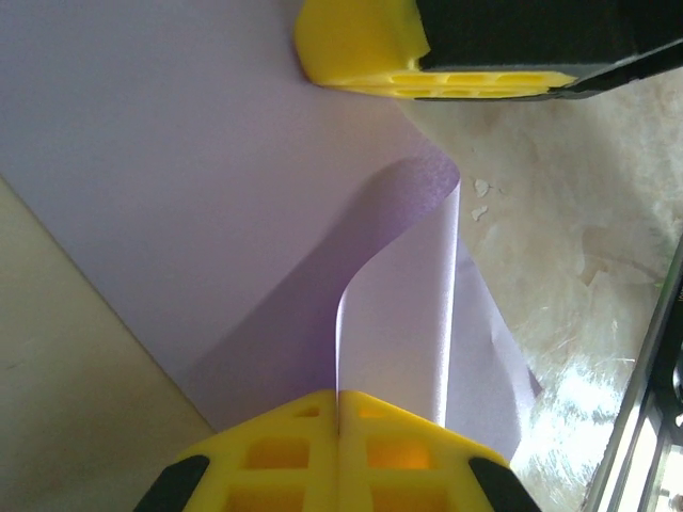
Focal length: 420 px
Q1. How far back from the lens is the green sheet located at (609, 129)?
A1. I'd need a view that shows the green sheet, and this one doesn't.

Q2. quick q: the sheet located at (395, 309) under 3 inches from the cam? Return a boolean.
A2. false

